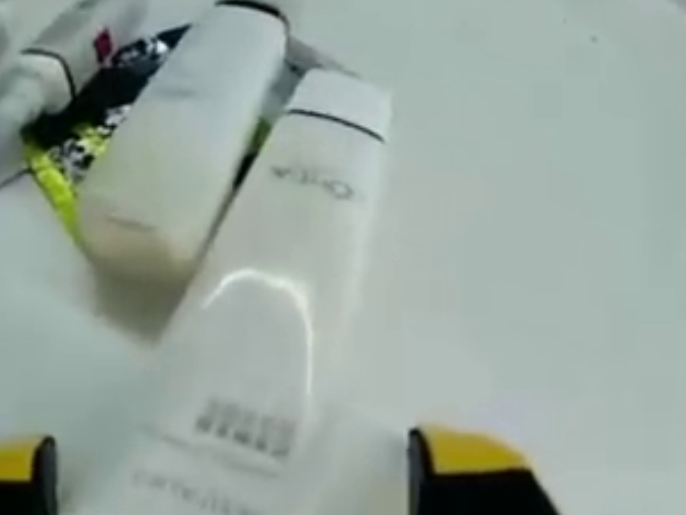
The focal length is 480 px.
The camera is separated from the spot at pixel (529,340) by 16.2cm.
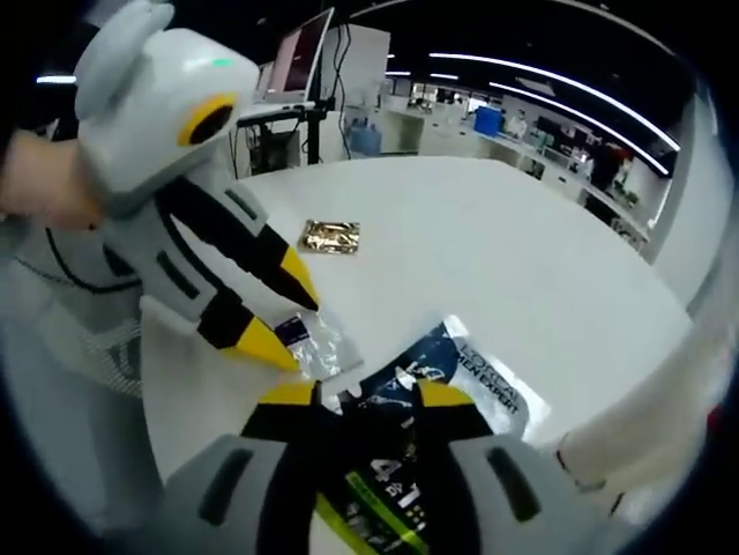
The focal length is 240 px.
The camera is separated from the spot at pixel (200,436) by 9.7cm.
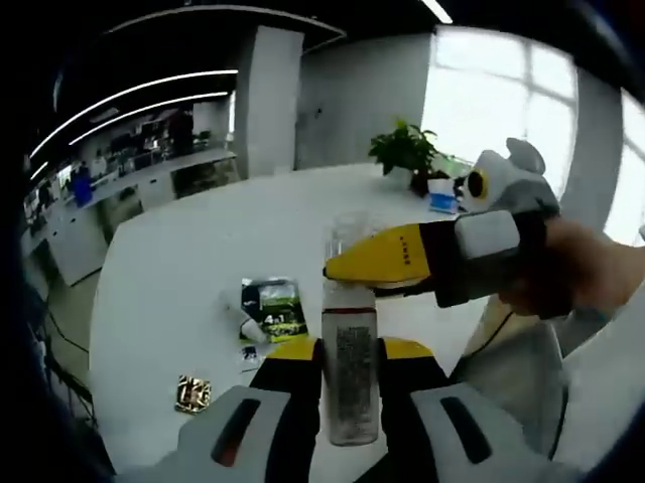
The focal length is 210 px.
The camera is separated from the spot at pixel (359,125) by 251.7cm.
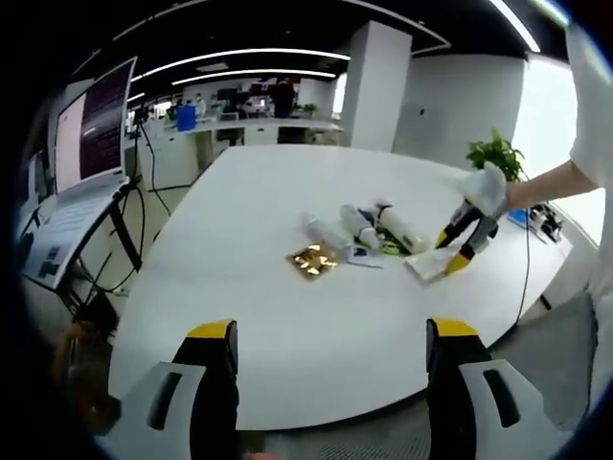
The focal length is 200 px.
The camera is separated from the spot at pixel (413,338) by 22.3cm.
